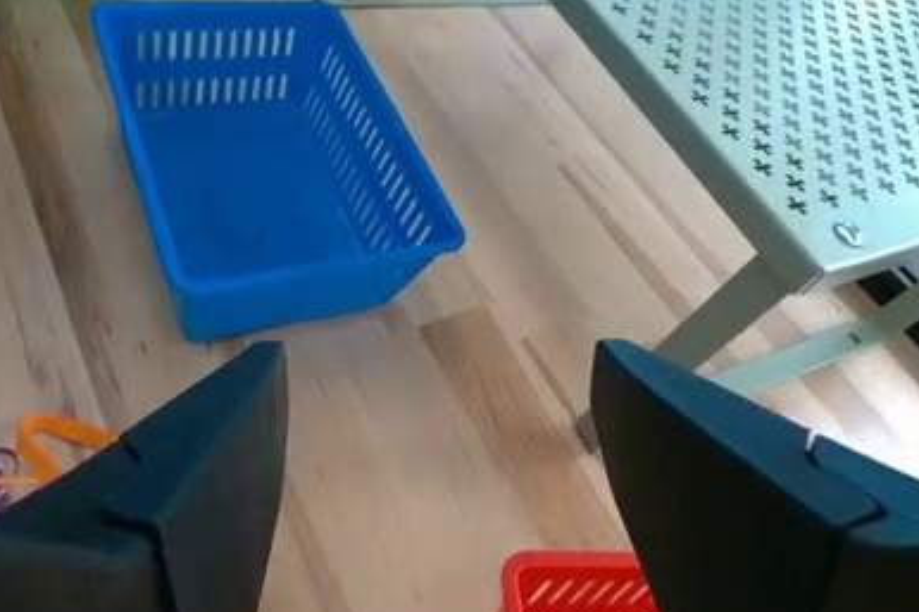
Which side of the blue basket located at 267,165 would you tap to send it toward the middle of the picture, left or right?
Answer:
left
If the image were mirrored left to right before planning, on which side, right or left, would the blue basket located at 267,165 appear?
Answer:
right
